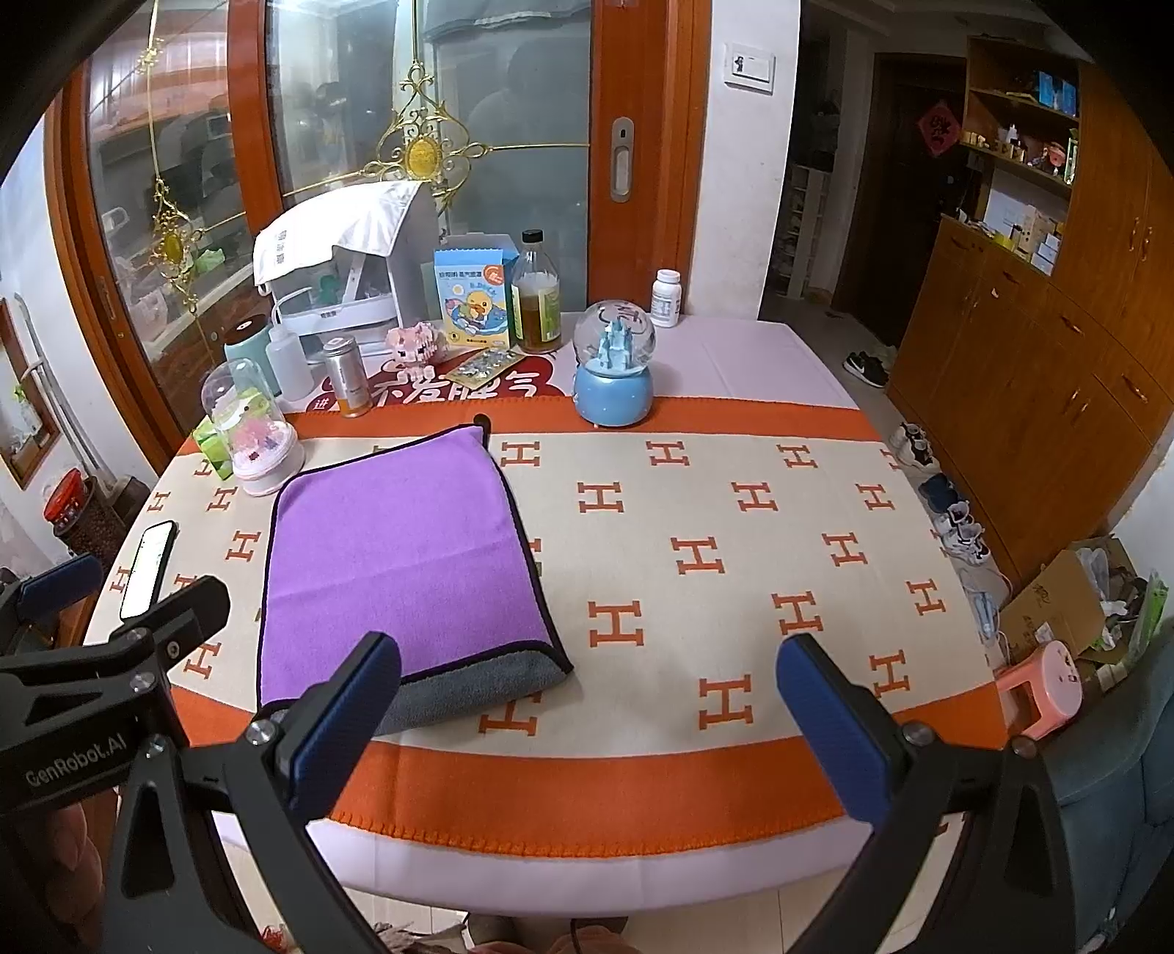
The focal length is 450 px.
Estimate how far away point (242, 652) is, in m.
0.34
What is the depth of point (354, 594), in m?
0.39
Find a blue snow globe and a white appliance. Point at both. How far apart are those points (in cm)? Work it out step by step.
Blue snow globe: pixel (613, 336), depth ≈ 50.3 cm
White appliance: pixel (340, 260), depth ≈ 56.5 cm
Gap in the image plane ≈ 47.4 cm
Depth gap = 56.5 - 50.3 = 6.2 cm
Distance = sqrt(gap in the image plane^2 + depth gap^2) = sqrt(47.4^2 + 6.2^2) = 47.8 cm
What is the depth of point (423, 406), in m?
0.60
